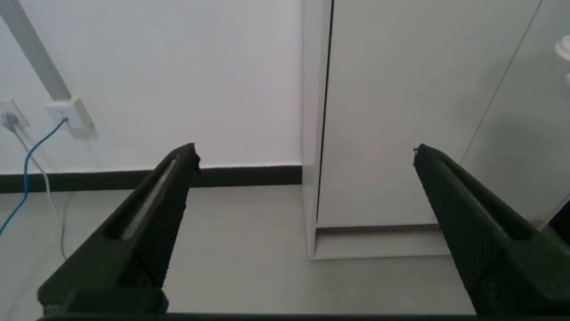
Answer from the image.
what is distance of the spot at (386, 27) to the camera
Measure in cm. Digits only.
32.8
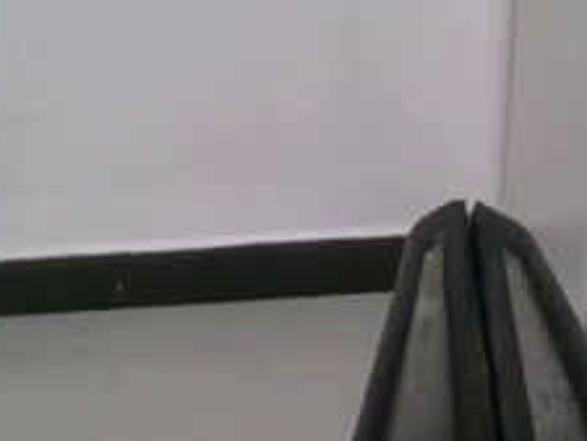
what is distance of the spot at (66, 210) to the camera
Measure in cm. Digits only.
78.3
